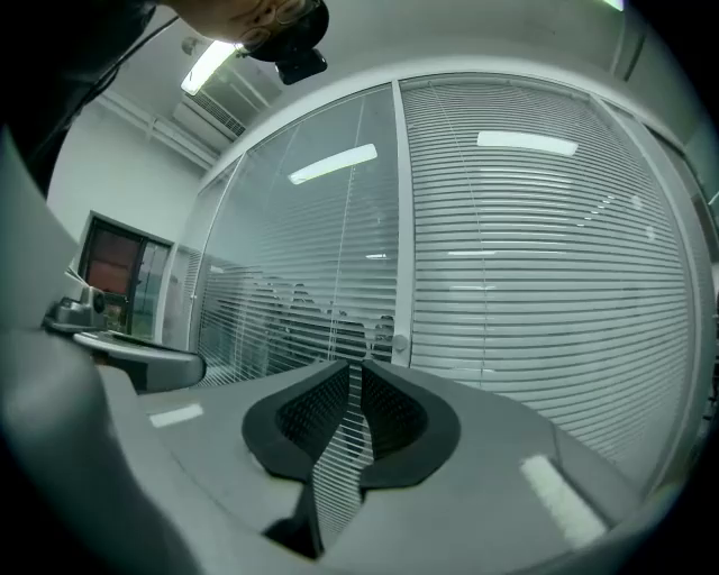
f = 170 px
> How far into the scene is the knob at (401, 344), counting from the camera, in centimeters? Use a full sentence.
The distance from the camera to the knob at (401, 344) is 31.1 centimeters.
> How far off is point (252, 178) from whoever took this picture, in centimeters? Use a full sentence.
The depth of point (252, 178) is 74.9 centimeters.
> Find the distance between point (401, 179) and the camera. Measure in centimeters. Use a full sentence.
The camera sees point (401, 179) at a depth of 38.4 centimeters.
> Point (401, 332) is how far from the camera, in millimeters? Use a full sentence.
The distance between the lens and point (401, 332) is 317 millimeters.
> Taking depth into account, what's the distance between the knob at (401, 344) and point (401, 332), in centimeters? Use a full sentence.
Between the knob at (401, 344) and point (401, 332), the distance is 2.2 centimeters.
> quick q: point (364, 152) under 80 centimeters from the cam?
Yes.
